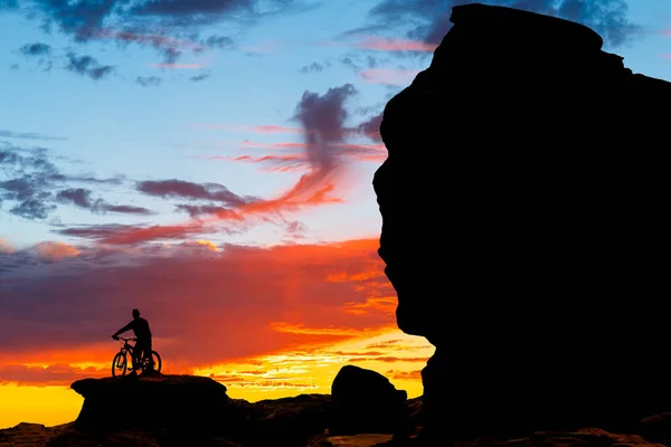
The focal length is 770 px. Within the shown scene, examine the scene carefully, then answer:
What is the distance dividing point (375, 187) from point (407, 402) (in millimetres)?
11474

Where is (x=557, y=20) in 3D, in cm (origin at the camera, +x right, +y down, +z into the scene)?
(835, -764, 2906)

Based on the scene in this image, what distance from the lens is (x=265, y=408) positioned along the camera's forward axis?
4112 cm

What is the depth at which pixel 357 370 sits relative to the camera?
36.4 m

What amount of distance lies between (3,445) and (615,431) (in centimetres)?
2803

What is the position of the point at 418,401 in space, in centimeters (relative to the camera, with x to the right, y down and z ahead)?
(403, 864, 3741)

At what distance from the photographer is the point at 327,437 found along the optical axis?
33719mm

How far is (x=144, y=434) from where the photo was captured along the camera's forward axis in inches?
1430

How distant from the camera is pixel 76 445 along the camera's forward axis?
3394 cm

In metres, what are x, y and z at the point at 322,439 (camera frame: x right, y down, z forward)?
(-0.55, 9.33, 33.31)

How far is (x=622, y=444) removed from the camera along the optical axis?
18.2 m

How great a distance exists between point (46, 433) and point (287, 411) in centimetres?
1218

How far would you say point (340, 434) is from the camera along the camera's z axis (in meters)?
35.0

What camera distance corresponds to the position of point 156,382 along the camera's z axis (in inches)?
1465

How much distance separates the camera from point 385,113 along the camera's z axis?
33125 millimetres
